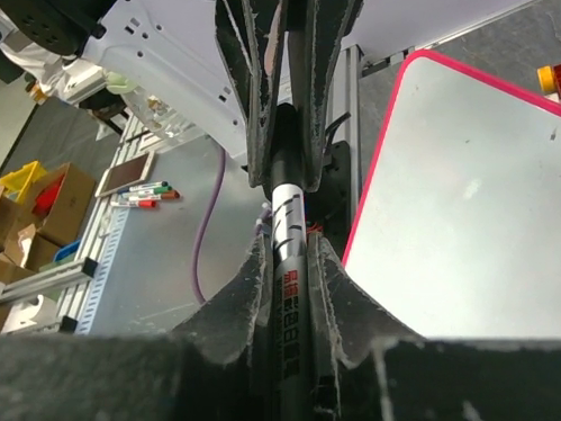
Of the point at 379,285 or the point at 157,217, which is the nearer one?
the point at 379,285

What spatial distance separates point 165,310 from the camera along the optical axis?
699 millimetres

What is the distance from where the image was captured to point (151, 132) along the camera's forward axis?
1.051 m

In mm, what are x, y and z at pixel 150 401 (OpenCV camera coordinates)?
(-8, 12, 31)

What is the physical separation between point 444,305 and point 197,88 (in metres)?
0.301

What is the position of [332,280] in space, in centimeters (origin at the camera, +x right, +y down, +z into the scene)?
(1.1, 1.5, 10.3)

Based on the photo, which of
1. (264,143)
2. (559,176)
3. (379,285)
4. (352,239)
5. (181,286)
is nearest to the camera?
(264,143)

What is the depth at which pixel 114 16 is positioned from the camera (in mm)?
434

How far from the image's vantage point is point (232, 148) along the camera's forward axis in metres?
0.509

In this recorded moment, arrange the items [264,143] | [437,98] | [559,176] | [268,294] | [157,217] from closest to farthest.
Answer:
[268,294]
[264,143]
[559,176]
[437,98]
[157,217]

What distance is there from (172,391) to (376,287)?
38.3 cm

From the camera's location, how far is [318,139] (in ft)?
0.559

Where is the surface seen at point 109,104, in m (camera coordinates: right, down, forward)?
(-0.562, -0.351, 1.612)

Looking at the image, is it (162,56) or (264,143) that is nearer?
(264,143)

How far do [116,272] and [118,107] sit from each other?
100.4 centimetres

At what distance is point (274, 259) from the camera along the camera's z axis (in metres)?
0.120

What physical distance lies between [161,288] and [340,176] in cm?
31.5

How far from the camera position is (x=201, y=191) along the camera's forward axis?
809 mm

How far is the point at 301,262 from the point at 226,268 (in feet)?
1.852

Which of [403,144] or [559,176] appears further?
[403,144]

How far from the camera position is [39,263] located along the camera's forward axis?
2559 mm

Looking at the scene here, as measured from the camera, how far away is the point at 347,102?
71.7 centimetres

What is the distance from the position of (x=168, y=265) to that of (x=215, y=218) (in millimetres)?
100
